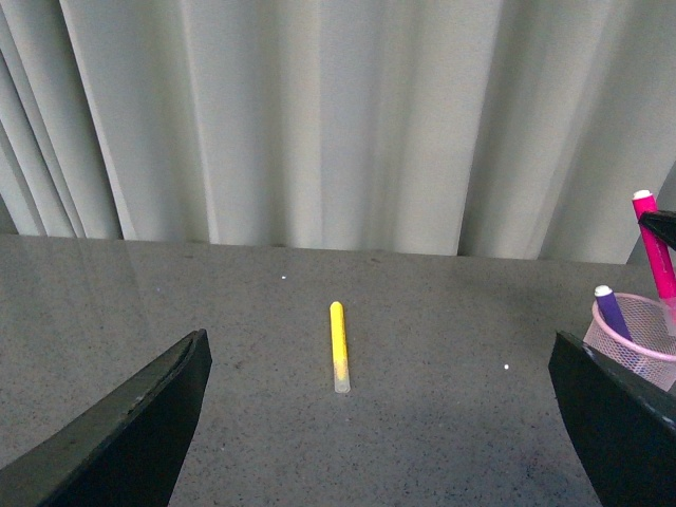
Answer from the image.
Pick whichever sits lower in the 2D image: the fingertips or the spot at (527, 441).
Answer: The spot at (527, 441) is lower in the 2D image.
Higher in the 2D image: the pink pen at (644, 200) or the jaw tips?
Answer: The pink pen at (644, 200) is higher in the 2D image.
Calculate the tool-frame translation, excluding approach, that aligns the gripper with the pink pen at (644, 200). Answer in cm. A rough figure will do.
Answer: Move the gripper 24 cm right and 6 cm down.
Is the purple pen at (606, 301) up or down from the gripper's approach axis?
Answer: Move the gripper down.
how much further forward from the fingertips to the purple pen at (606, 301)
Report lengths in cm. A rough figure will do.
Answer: 24 cm more.
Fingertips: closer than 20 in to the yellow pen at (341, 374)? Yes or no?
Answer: yes
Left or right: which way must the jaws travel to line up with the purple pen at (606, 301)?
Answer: Right, judging by the image.
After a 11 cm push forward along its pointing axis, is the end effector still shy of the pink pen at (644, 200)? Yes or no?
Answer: yes
